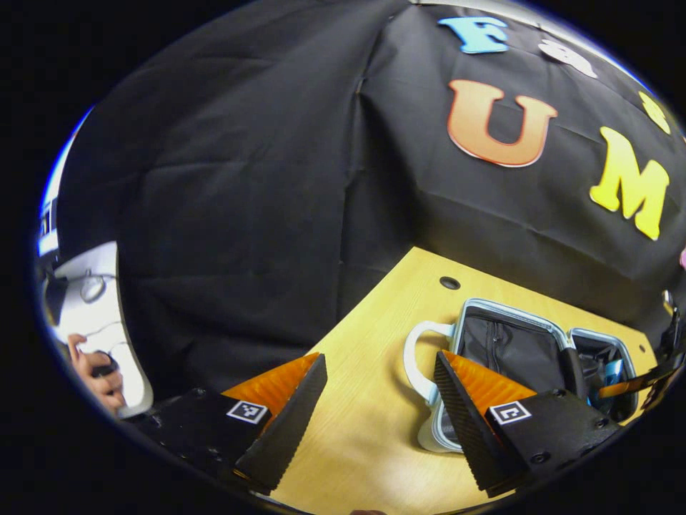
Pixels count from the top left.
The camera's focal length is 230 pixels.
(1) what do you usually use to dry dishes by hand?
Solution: A dish towel
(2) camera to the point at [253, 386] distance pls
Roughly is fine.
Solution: about 9 cm
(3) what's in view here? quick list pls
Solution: A wooden table, an open bag or case with light trim, black sheeting, colorful letters, gripper fingers with printed markers, and a person's hand at the left.
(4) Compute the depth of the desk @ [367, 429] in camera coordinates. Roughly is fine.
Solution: about 17 cm
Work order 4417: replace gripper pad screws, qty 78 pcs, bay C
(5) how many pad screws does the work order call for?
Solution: It calls for 78 pcs.
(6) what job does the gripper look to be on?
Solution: It looks like it's working with the bag on the table, maybe packing or unpacking it, though one frame can't confirm that.
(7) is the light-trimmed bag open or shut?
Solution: It's open, with its dark inside showing.
